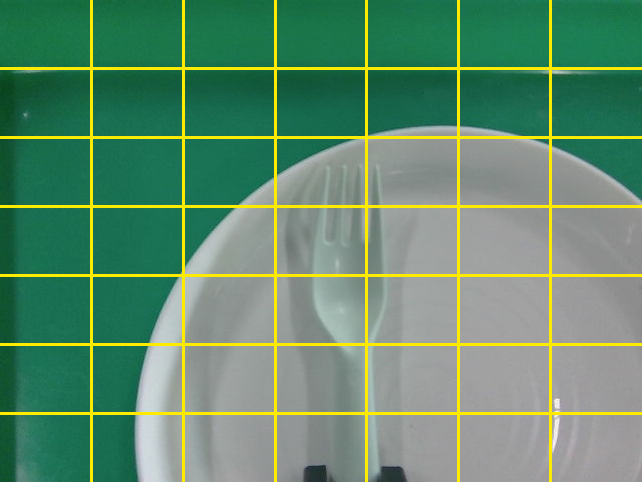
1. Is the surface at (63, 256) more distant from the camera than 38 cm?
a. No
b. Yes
a
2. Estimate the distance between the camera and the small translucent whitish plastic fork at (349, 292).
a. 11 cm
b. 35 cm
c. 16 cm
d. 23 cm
c
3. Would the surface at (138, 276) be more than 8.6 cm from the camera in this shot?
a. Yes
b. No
a
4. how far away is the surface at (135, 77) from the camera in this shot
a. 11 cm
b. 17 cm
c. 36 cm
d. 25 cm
b
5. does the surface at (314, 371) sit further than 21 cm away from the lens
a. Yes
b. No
b
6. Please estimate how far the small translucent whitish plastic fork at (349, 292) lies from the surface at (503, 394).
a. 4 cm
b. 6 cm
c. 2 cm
b
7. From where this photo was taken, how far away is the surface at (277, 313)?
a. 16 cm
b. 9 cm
a
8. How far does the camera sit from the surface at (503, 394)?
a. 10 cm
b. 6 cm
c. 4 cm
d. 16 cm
d
